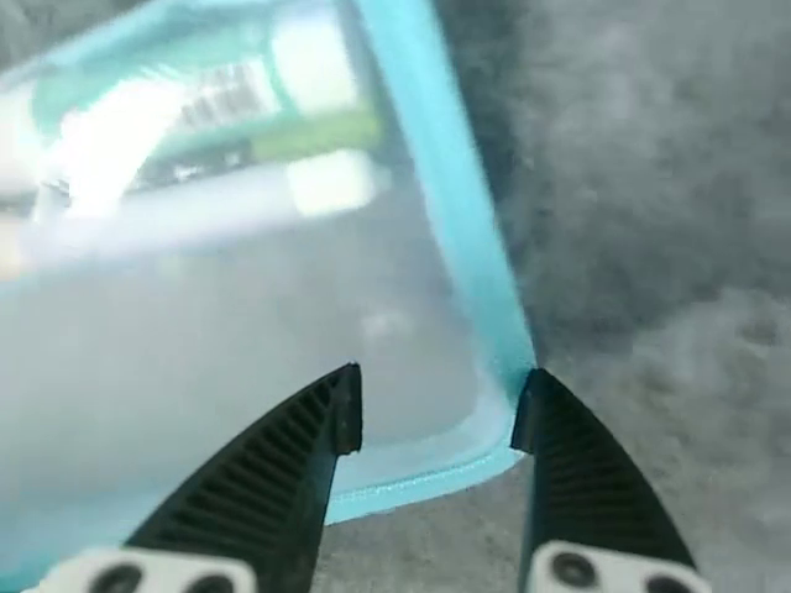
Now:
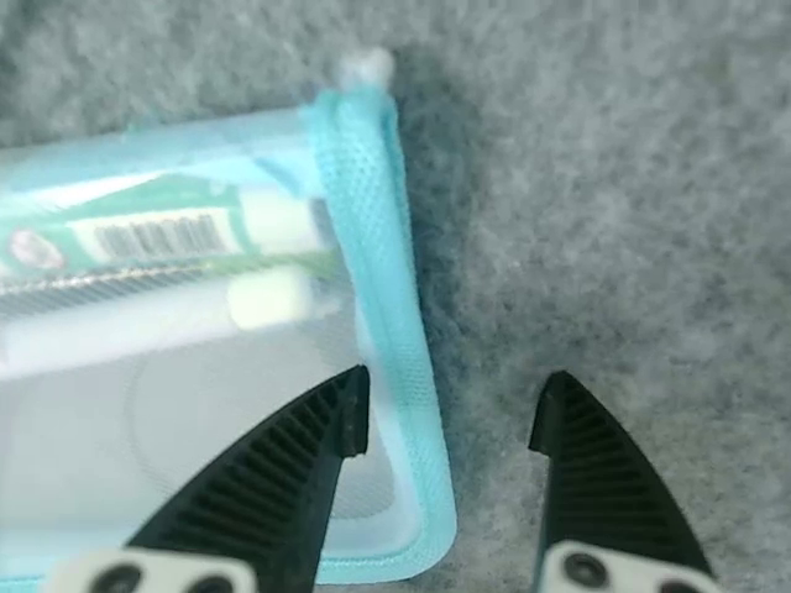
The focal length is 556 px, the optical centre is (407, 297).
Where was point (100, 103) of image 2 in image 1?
out of view
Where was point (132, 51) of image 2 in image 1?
out of view
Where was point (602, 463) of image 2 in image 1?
on the gripper
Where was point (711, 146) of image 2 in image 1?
out of view
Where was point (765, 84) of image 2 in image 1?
out of view
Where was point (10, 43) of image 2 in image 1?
out of view
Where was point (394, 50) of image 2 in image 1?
out of view
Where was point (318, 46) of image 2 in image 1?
out of view
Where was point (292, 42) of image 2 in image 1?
out of view
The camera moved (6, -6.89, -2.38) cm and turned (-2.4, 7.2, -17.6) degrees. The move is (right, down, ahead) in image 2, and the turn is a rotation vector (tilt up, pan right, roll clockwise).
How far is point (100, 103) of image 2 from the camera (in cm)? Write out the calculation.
In image 1: out of view, so can't triangulate
Depth ≈ 9.9 cm
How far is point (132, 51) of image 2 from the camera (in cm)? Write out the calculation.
In image 1: out of view, so can't triangulate
Depth ≈ 9.4 cm
